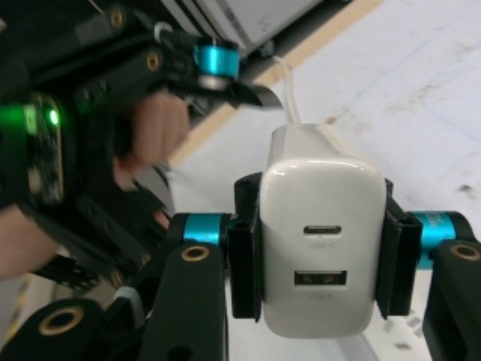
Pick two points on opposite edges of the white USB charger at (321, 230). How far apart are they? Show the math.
Physical span ~ 2.8 cm
Endpoints: (263, 230), (379, 230)
Span in pixels = 379 - 263 = 116 px
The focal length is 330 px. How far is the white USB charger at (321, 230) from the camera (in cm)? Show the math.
Distance from the camera = focal length * physical span / span in pixels = 330 * 2.8 / 116 = 8.0 cm
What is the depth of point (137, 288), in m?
0.067
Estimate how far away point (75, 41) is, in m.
0.138
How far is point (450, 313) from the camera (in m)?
0.064
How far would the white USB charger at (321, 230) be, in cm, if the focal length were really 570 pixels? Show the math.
Distance from the camera = focal length * physical span / span in pixels = 570 * 2.8 / 116 = 13.8 cm
